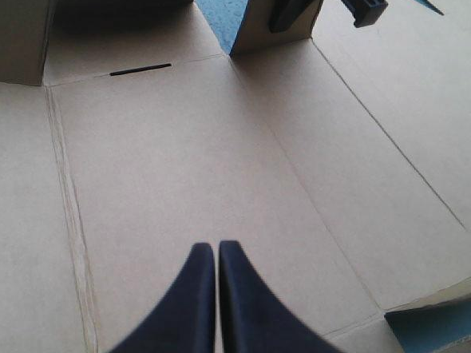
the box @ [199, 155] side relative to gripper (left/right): left
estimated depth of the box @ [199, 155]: 33.0 centimetres
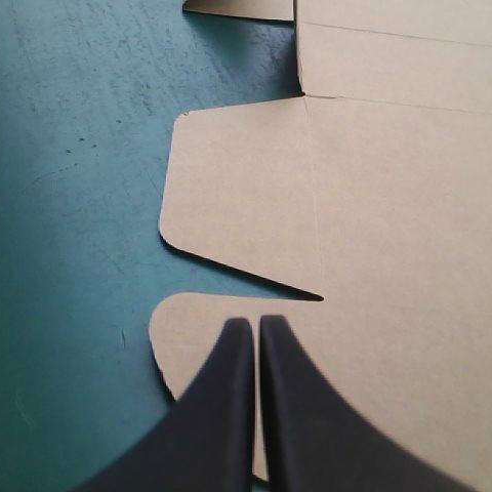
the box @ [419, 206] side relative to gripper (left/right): right
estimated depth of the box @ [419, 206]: 34.7 centimetres
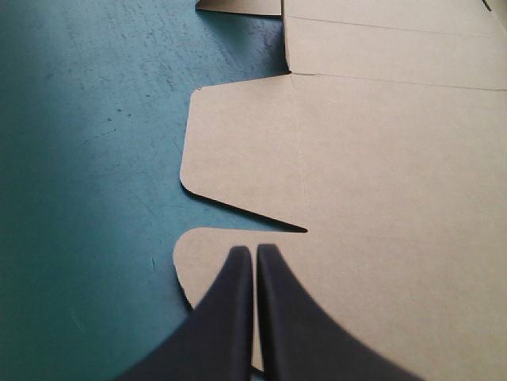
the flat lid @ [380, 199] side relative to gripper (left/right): right
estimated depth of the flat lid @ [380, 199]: 31.8 centimetres
